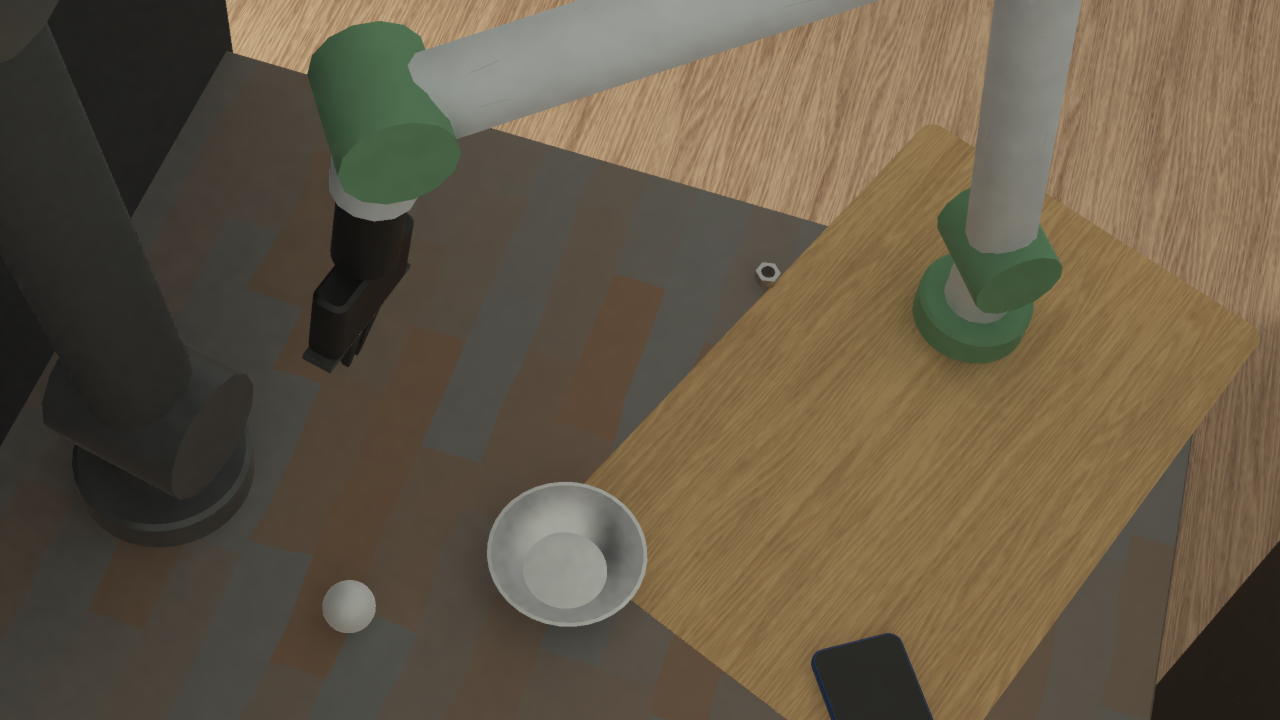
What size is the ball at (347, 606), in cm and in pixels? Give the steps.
True size ~ 3.9 cm
Opposite edges: (322, 606), (375, 606)
Size in pixels = 375 - 322 = 53 px
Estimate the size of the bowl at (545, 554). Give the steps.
True size ~ 12.3 cm
Opposite edges: (487, 554), (646, 554)
Size in pixels = 646 - 487 = 159 px
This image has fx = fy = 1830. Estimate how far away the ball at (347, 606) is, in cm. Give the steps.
Distance from the camera = focal length * true size / size in pixels = 1830 * 3.9 / 53 = 134.7 cm
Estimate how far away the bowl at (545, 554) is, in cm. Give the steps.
Distance from the camera = focal length * true size / size in pixels = 1830 * 12.3 / 159 = 141.6 cm
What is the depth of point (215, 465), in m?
1.38
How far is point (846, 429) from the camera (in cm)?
153.0
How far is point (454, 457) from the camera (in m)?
1.48
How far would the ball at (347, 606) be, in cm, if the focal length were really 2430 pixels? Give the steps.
Distance from the camera = focal length * true size / size in pixels = 2430 * 3.9 / 53 = 178.8 cm
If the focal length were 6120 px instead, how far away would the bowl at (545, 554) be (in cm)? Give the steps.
Distance from the camera = focal length * true size / size in pixels = 6120 * 12.3 / 159 = 473.4 cm
